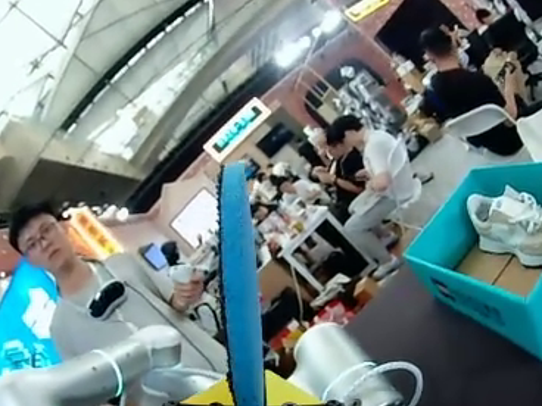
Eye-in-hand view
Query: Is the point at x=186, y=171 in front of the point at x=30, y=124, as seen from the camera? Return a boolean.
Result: false
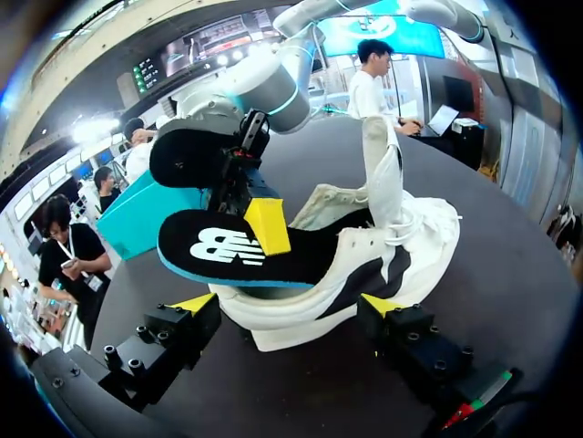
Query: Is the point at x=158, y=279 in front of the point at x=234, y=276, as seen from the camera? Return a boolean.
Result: false
